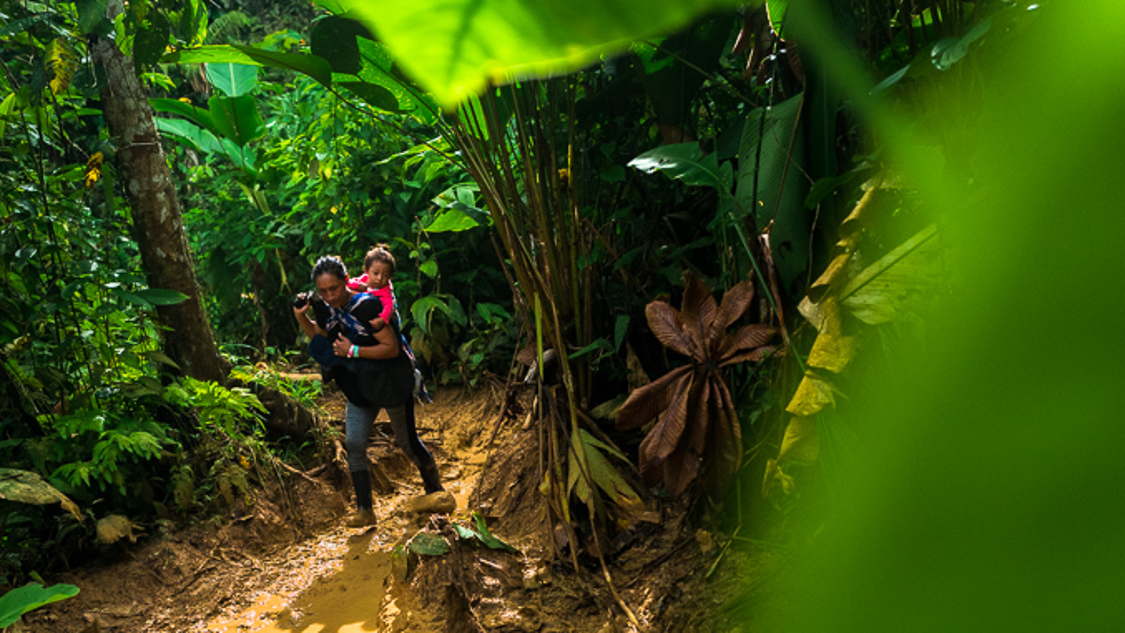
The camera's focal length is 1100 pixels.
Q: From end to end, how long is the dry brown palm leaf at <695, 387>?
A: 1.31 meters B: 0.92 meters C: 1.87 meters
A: B: 0.92 meters
